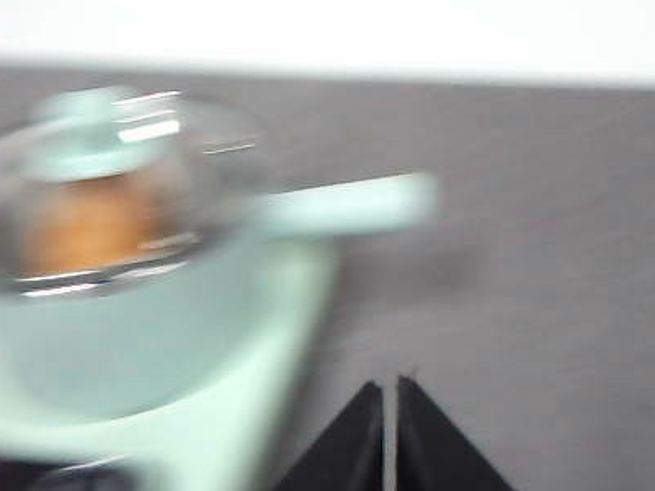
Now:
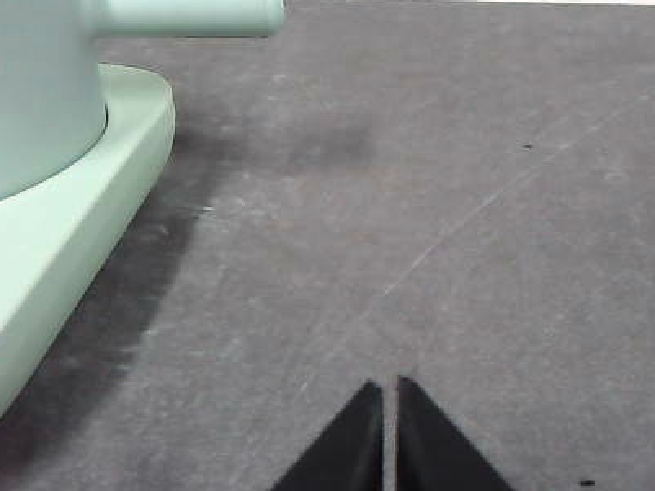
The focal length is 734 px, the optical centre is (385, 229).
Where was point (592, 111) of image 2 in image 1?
out of view
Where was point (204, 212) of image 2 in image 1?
[351, 345]
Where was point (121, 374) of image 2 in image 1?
out of view
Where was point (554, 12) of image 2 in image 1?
[650, 96]
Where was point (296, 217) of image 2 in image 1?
[425, 353]
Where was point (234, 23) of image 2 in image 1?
[387, 228]
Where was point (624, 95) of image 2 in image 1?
out of view
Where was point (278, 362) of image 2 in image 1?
out of view
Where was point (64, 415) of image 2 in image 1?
out of view
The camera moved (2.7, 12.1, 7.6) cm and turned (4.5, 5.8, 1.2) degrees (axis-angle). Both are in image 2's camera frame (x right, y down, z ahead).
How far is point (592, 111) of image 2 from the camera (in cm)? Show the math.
In image 1: out of view, so can't triangulate
Depth: about 49.2 cm
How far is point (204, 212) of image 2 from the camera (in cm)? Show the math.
In image 1: (351, 345)
Lens distortion: small
With the camera's turn undone = (351, 345) rotated by (-4.5, -5.8, -1.2) degrees = (278, 408)
Shift in y = 408 - 212 = 196 px
Pixels from centre = 408 - 229 = 179 px
Depth = (focal length * move down - pixels from centre * move ahead) / shift = (734 * 12.1 - 179 * 7.6) / 196 = (8881.4 - 1360.4) / 196 = 7521 / 196 = 38.4 cm
